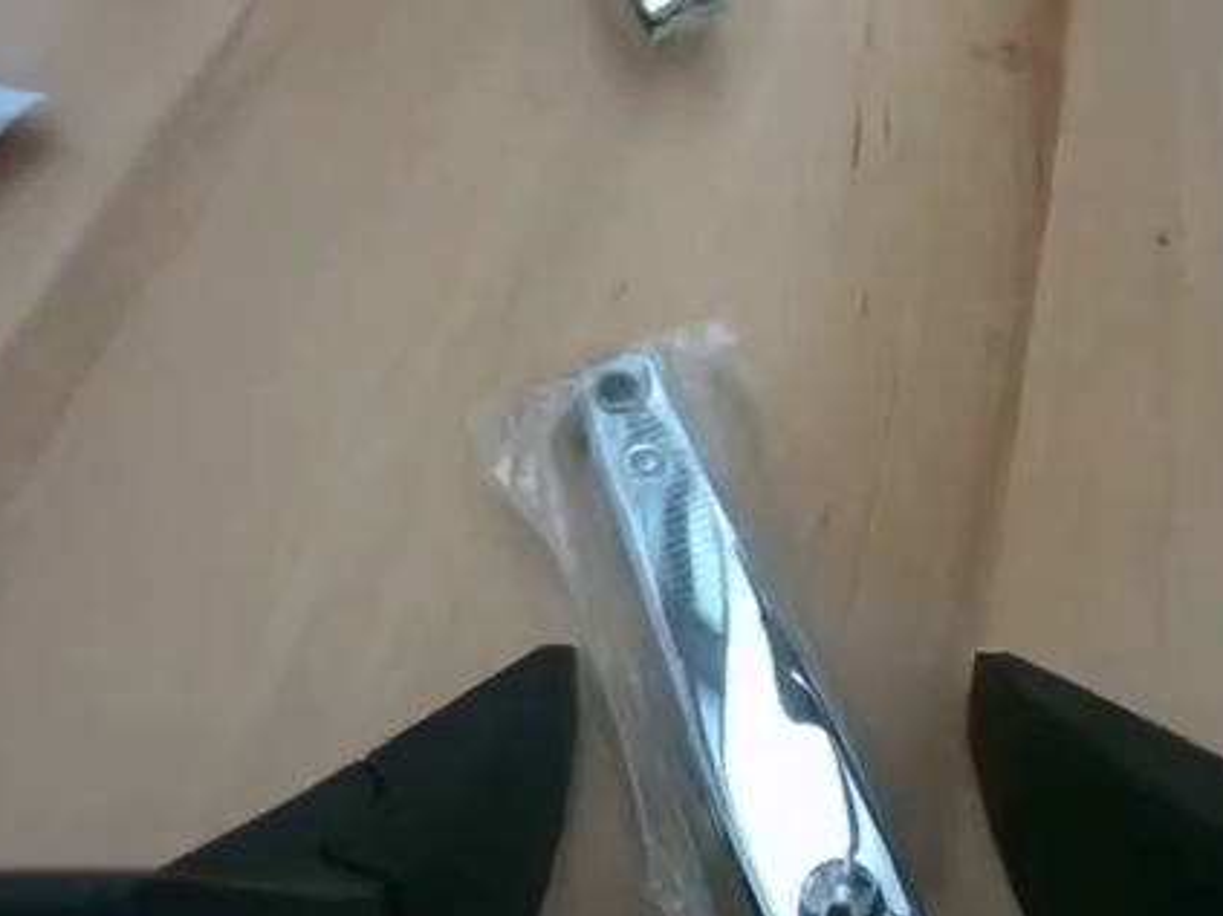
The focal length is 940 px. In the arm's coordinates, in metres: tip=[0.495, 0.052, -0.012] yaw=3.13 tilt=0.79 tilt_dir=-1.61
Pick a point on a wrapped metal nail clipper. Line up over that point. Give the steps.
Wrapped metal nail clipper: pixel (715, 680)
Going straight down, the gripper lands at: (791, 686)
Gap right in the image ≈ -0.010 m
Gap up in the image ≈ -0.003 m
Image right, in the arm's axes = (cos(yaw), sin(yaw)) = (cos(3.13), sin(3.13)) = (-1.000, 0.012)
Image up, in the arm's axes = (-sin(yaw), cos(yaw)) = (-0.012, -1.000)
Move = gap right × image right + gap up × image up = -0.010 × (-1.000, 0.012) + (-0.003) × (-0.012, -1.000) = (0.010, 0.003) m
Goal = tip + move = (0.495, 0.052) + (0.010, 0.003) = (0.505, 0.055) m
Length of the move = √(0.010² + 0.003²) = 0.010 m
Already lined up (within 0.02 m)? 0.010 < 0.02, so yes
